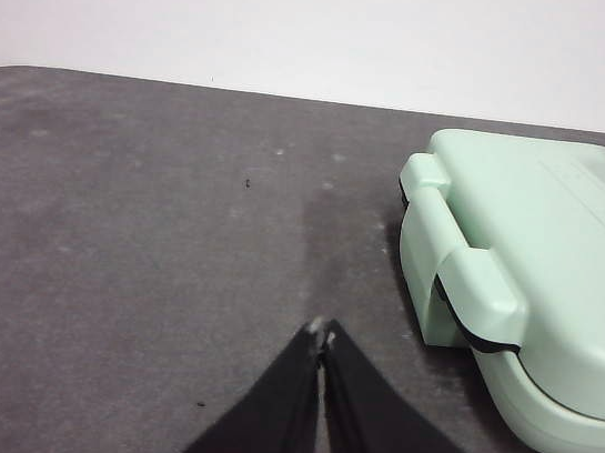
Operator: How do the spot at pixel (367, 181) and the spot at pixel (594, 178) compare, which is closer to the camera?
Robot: the spot at pixel (594, 178)
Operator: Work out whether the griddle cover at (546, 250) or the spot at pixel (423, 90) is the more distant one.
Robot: the spot at pixel (423, 90)
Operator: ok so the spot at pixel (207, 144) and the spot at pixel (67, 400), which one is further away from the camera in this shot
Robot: the spot at pixel (207, 144)
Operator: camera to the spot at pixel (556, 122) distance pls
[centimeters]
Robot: 73.5cm
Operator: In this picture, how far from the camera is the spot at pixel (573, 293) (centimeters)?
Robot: 22.2cm
